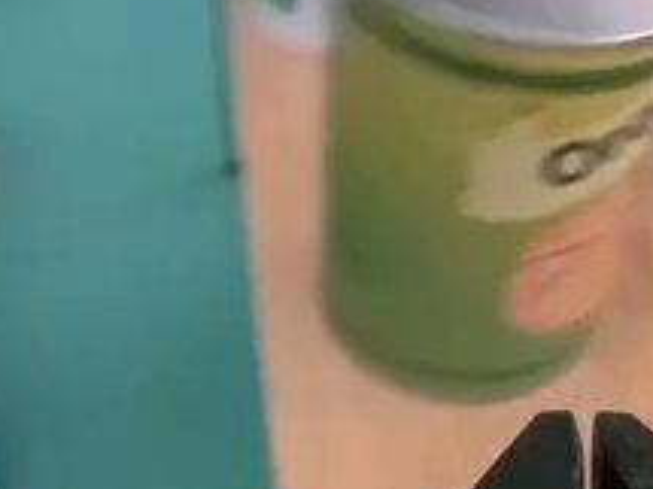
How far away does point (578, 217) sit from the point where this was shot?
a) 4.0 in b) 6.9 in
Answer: b)
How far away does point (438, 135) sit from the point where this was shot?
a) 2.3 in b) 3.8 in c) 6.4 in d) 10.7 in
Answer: c)
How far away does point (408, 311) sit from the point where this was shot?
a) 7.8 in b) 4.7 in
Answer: a)
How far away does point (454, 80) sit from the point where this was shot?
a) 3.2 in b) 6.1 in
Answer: b)
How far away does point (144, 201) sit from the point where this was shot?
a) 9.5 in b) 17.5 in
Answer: b)
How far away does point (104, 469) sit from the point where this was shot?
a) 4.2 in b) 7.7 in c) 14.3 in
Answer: c)
